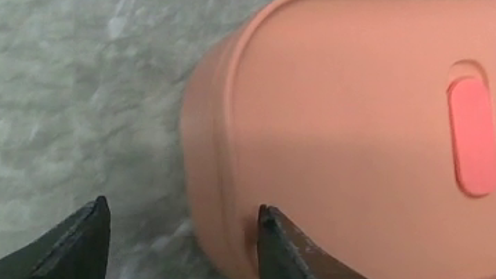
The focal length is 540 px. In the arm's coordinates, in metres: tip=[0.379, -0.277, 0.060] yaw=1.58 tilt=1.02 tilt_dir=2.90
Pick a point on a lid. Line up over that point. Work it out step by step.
Lid: pixel (416, 120)
Spot straight below the gripper: (140, 211)
Error right in the image ≈ 0.076 m
Error up in the image ≈ 0.030 m
Image right, in the arm's axes = (cos(yaw), sin(yaw)) = (cos(1.58), sin(1.58)) = (-0.009, 1.000)
Image up, in the arm's axes = (-sin(yaw), cos(yaw)) = (-1.000, -0.009)
Move = error right * image right + error up * image up = 0.076 * (-0.009, 1.000) + 0.030 * (-1.000, -0.009) = (-0.031, 0.076) m
New position = tip + move = (0.379, -0.277) + (-0.031, 0.076) = (0.348, -0.201) m
Length of the move = sqrt((-0.031)^2 + 0.076^2) = 0.082 m
Lined up before moving (within 0.02 m)? 0.082 >= 0.02, so no
